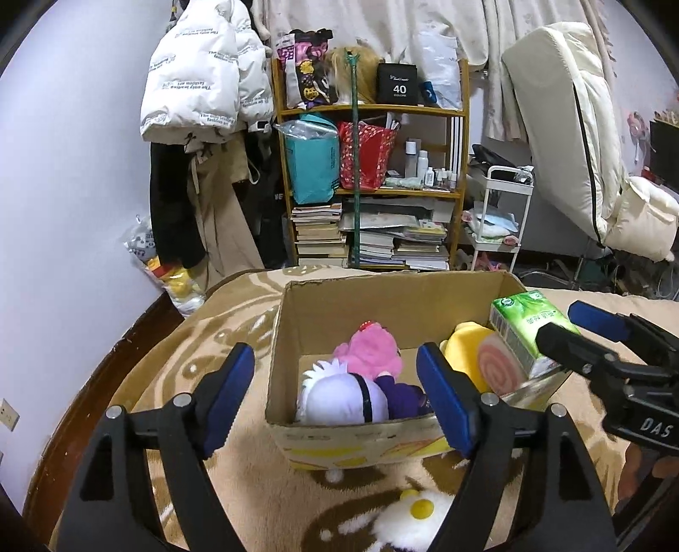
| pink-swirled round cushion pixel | (496, 369) |
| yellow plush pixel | (462, 352) |
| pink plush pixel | (369, 352) |
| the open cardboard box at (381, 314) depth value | 27 centimeters. |
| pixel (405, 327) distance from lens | 28 centimeters. |
